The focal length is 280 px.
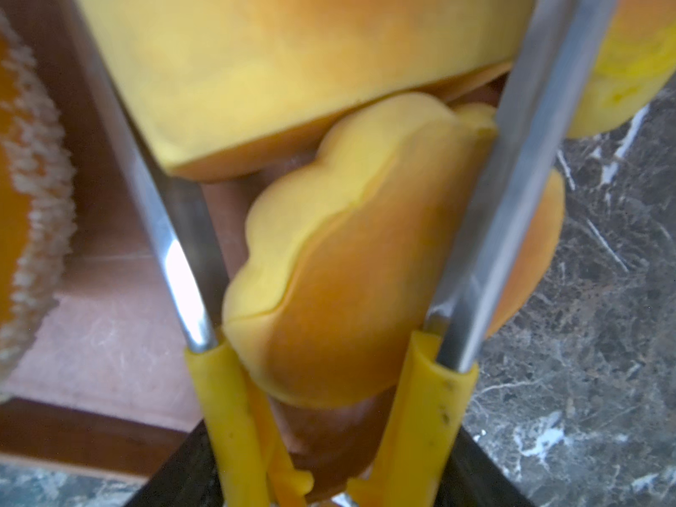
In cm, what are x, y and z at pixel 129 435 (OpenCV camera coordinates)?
(-7.5, 6.1, 9.9)

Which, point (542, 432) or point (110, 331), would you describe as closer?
point (110, 331)

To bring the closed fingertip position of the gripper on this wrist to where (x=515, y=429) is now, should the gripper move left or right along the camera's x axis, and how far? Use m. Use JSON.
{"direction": "right", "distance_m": 0.095}

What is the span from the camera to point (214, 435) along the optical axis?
0.216 ft

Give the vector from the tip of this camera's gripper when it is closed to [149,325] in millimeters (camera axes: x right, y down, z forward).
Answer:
(-62, -27, 0)

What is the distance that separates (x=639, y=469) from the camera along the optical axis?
0.598 ft

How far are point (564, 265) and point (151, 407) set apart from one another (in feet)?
0.617

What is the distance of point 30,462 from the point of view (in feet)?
0.273

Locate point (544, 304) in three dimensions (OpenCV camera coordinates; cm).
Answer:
(10.0, 2.3, 14.3)

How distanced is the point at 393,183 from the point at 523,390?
0.481 feet

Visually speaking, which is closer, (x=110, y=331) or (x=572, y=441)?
(x=110, y=331)

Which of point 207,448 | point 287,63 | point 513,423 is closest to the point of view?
point 287,63

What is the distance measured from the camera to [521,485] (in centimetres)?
16.0

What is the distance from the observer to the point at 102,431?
9.6 cm

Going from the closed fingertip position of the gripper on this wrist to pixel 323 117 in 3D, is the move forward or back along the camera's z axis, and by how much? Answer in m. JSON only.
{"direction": "back", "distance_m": 0.040}

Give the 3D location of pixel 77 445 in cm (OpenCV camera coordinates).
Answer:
(-8.7, 5.9, 9.1)

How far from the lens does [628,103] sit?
0.077 m

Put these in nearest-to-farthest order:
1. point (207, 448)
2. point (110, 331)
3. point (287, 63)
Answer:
point (287, 63) → point (207, 448) → point (110, 331)

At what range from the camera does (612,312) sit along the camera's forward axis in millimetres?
155

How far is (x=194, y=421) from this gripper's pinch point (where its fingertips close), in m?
0.053

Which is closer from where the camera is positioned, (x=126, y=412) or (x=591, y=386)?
(x=126, y=412)

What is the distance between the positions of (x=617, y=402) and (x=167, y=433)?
0.231 metres

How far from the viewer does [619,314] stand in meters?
0.157

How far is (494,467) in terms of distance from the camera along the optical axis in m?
0.068

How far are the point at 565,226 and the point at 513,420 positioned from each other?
94 mm

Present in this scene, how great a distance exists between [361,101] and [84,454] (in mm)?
130

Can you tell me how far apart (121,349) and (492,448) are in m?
0.175
